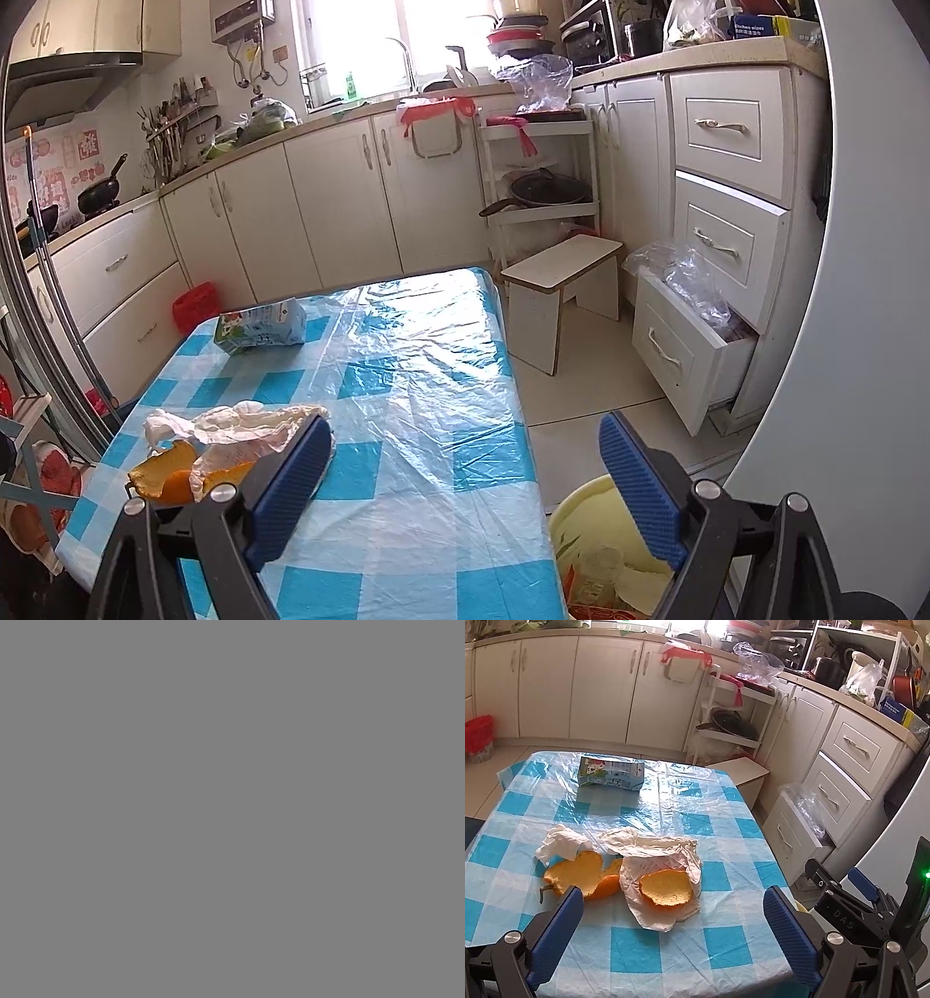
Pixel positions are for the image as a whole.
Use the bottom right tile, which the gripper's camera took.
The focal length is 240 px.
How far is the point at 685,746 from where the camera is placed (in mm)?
1485

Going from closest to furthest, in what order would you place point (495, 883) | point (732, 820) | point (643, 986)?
1. point (643, 986)
2. point (495, 883)
3. point (732, 820)

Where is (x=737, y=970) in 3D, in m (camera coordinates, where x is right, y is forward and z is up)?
(0.052, 0.227, -0.186)

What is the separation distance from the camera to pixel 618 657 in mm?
1070

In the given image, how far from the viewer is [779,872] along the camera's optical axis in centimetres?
38.0

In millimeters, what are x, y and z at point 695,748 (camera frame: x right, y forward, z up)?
(-4, 1300, 337)

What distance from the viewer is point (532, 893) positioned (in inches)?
8.88

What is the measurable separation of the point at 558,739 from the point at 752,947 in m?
1.530

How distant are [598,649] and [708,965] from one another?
142.7cm

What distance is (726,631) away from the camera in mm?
1404

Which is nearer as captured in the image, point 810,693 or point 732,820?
point 732,820

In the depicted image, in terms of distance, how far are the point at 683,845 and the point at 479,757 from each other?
1.476 meters

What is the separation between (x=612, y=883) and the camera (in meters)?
0.253

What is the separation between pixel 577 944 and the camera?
0.660 ft

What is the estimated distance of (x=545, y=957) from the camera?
0.062m

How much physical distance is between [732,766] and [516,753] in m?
1.318

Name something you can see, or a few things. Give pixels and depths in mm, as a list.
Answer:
- milk carton (612,772): 406 mm
- white tissue (562,842): 251 mm
- red bin (477,738): 888 mm
- crumpled plastic bag (662,854): 309 mm
- blue-checked table (635,950): 219 mm

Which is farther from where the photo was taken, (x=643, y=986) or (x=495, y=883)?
(x=495, y=883)
